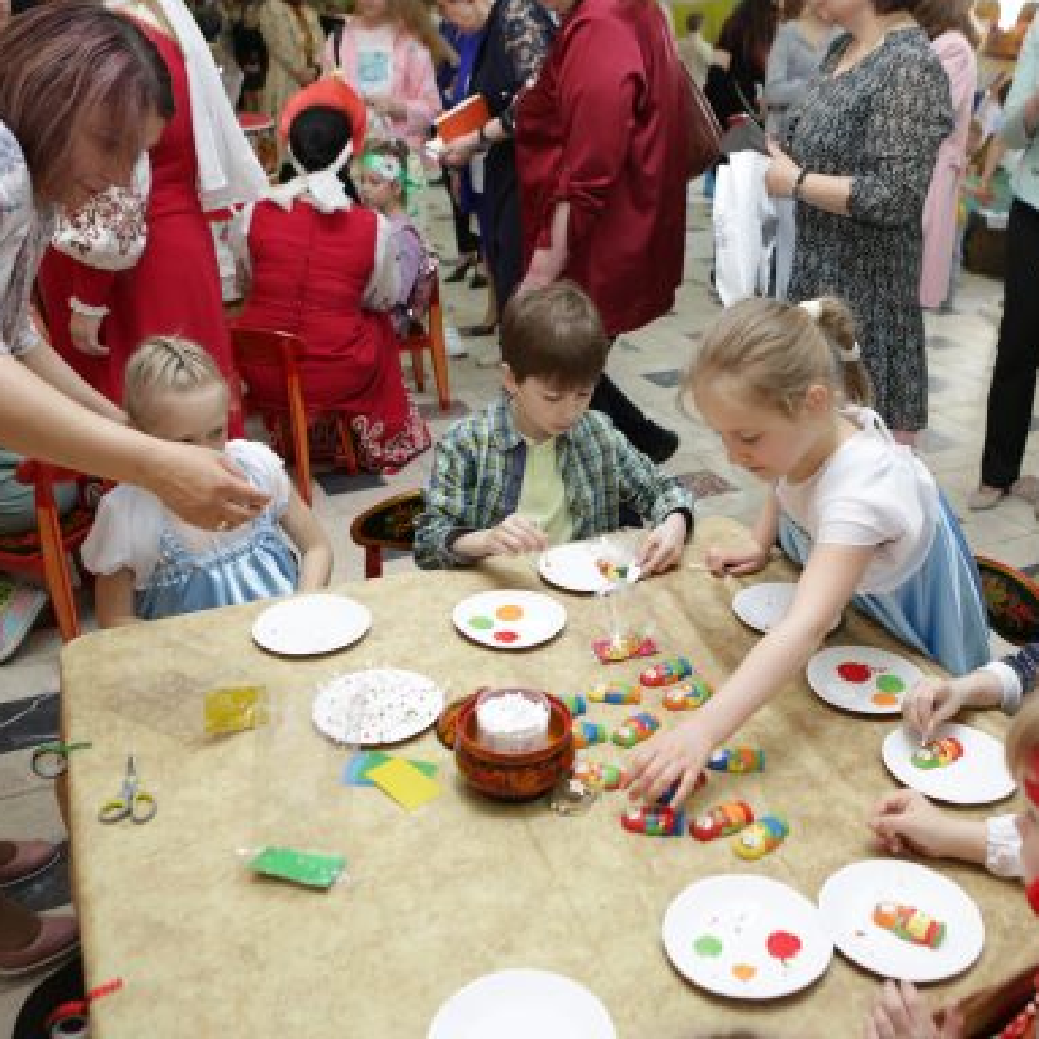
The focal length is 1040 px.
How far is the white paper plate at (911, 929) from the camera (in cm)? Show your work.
Edges: (822, 918), (983, 918)
Physical size ≈ 17.0 cm
Size in the image = 983 - 822 = 161 px
Depth = focal length · physical size / size in the image = 1040 · 17.0 / 161 = 109.8 cm
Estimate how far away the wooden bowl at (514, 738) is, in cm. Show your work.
Edges: (452, 746), (576, 746)
Physical size ≈ 14.8 cm
Size in the image = 576 - 452 = 124 px
Depth = focal length · physical size / size in the image = 1040 · 14.8 / 124 = 124.1 cm
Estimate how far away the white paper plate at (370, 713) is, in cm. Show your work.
Edges: (310, 706), (445, 706)
Physical size ≈ 18.2 cm
Size in the image = 445 - 310 = 135 px
Depth = focal length · physical size / size in the image = 1040 · 18.2 / 135 = 140.2 cm
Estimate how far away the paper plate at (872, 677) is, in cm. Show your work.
Edges: (808, 662), (920, 680)
Physical size ≈ 16.6 cm
Size in the image = √((920 - 808)² + (680 - 662)²) = 113 px
Depth = focal length · physical size / size in the image = 1040 · 16.6 / 113 = 152.8 cm
